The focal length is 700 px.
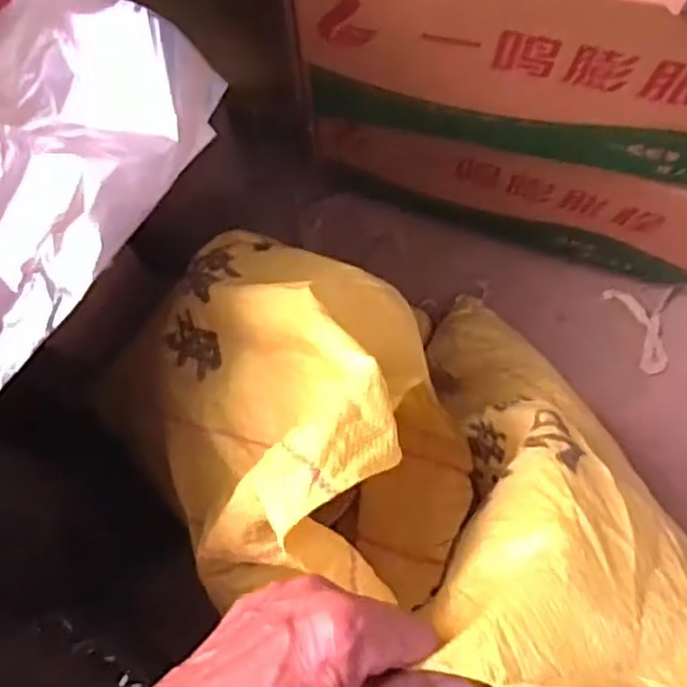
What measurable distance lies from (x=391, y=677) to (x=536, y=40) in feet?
1.203

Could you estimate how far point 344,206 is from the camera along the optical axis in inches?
28.41

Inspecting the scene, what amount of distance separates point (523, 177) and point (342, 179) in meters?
0.194

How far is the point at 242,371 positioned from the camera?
0.453 m

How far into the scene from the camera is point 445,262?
0.729 meters

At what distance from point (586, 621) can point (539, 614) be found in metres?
0.021

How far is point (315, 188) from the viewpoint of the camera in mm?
714

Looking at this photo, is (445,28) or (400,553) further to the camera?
(400,553)

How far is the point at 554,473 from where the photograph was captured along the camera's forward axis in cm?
36.6

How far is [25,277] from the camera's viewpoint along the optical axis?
0.972ft

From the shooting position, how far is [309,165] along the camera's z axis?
0.702m

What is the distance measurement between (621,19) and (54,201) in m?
0.328

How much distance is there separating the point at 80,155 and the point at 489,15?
26.5 centimetres

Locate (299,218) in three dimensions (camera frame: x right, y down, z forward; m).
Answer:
(-0.047, -0.136, 0.729)

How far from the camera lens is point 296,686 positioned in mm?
236

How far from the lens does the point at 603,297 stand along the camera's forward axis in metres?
0.708

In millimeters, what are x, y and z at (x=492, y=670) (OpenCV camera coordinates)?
(54, 117, 266)

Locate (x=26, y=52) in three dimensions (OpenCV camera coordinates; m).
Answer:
(-0.149, -0.138, 0.318)

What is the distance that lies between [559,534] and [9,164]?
301 millimetres
